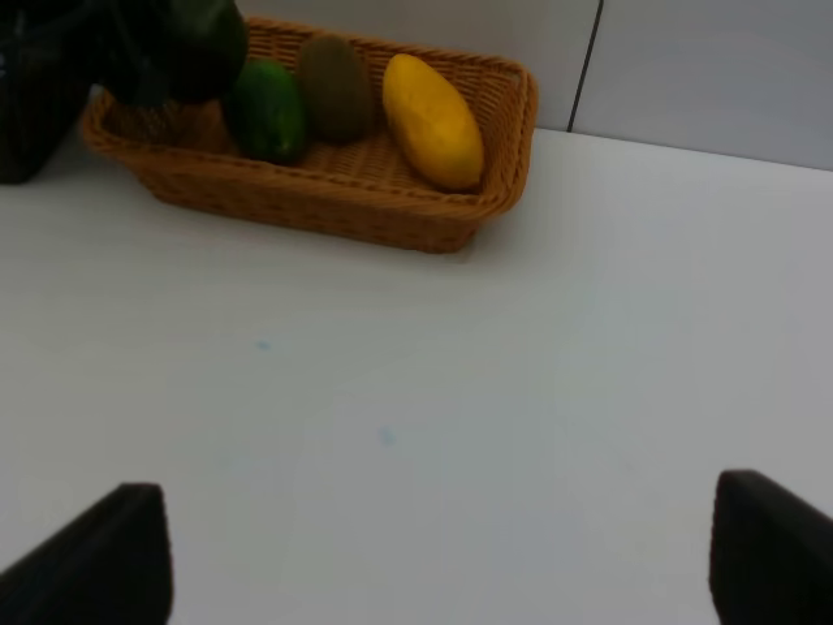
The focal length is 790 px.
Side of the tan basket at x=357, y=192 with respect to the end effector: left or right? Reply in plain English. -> Compared with the jaws, the tan basket at x=357, y=192 is off to the left.
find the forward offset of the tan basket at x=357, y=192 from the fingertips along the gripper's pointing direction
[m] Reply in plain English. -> The tan basket at x=357, y=192 lies ahead of the gripper tips, along the gripper axis, by 0.396m.
